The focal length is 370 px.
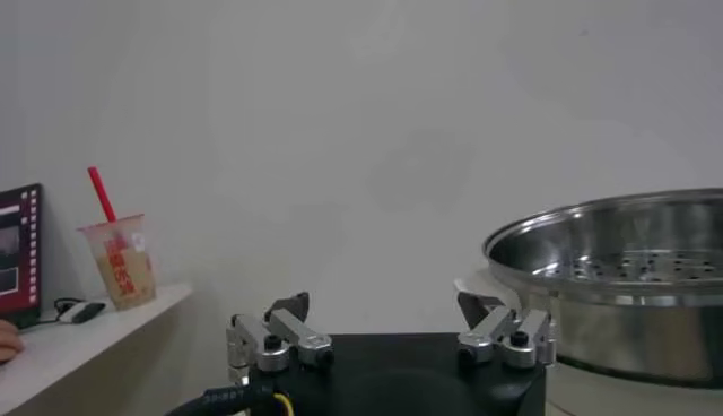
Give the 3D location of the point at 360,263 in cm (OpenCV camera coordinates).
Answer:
(-0.8, 9.7, 68.7)

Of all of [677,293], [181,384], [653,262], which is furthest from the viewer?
[181,384]

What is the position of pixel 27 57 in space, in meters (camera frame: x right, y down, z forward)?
(-0.611, -0.279, 0.666)

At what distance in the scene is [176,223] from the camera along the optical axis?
27.55 inches

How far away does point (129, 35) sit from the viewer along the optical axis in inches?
25.62

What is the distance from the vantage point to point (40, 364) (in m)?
0.45

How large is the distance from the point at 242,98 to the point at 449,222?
42.8 centimetres

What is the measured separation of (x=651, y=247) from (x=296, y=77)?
584 millimetres

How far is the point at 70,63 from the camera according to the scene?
66.5 centimetres

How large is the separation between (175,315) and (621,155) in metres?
0.87

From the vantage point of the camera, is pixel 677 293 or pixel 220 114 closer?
pixel 677 293

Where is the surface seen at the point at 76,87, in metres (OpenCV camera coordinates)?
(-0.529, -0.226, 0.672)

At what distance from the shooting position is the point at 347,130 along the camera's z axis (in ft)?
2.14

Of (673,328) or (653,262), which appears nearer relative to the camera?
(673,328)

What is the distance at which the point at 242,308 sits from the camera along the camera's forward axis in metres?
0.71

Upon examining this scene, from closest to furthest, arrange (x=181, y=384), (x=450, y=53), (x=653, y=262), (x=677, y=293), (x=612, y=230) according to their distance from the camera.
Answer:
1. (x=677, y=293)
2. (x=653, y=262)
3. (x=612, y=230)
4. (x=450, y=53)
5. (x=181, y=384)

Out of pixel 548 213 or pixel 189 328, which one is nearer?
pixel 548 213

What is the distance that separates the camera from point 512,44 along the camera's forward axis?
0.61 metres

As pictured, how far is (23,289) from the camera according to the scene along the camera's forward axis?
0.67 metres

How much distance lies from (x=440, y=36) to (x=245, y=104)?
0.35 metres

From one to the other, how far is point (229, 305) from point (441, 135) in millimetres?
509

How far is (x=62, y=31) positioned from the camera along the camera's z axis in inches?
25.80

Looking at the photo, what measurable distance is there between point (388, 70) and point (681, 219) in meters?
0.46
